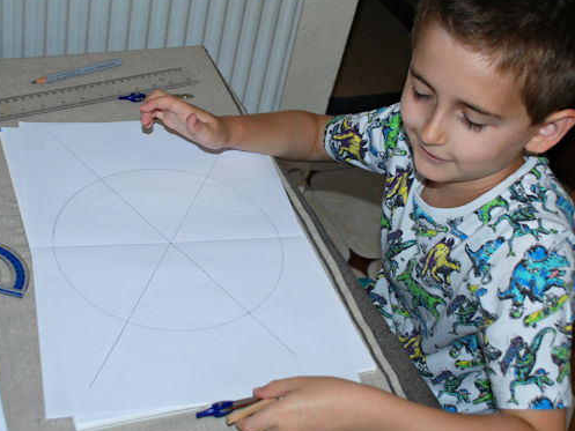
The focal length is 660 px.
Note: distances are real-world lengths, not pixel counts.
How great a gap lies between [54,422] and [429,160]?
518 millimetres

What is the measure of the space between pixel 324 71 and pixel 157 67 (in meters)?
0.79

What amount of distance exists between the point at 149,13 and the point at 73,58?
445mm

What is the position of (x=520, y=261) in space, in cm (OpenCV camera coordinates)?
(27, 5, 79)

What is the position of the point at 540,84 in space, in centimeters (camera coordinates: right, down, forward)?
(27, -14, 72)

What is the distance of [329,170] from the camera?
84.7 inches

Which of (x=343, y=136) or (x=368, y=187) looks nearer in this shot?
(x=343, y=136)

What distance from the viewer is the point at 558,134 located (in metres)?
0.80

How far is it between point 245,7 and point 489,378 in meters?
1.10

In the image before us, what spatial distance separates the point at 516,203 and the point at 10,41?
1047 mm

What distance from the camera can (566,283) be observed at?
755 millimetres

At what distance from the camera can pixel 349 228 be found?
6.48ft

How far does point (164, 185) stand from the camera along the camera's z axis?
87cm

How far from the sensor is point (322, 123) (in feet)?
3.59

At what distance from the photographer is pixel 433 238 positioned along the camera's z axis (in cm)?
94

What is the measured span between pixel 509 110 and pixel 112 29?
0.98 metres

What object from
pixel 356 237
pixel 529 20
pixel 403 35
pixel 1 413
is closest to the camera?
pixel 1 413

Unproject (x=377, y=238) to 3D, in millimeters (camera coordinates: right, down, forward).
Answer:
(264, 68, 1954)

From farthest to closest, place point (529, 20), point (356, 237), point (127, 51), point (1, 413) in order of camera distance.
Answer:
point (356, 237) → point (127, 51) → point (529, 20) → point (1, 413)

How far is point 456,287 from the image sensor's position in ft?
2.92

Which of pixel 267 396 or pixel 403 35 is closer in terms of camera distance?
pixel 267 396

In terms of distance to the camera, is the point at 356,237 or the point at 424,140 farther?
the point at 356,237

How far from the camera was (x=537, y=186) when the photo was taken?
872 mm
